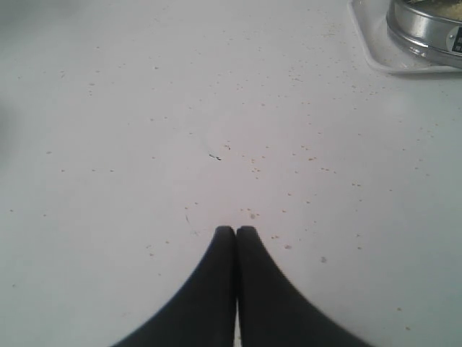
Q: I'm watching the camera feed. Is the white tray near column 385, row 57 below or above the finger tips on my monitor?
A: above
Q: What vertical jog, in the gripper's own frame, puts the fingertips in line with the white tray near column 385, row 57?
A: up 3.5 cm
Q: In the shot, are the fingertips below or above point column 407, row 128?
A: below
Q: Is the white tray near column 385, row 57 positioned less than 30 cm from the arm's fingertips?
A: no
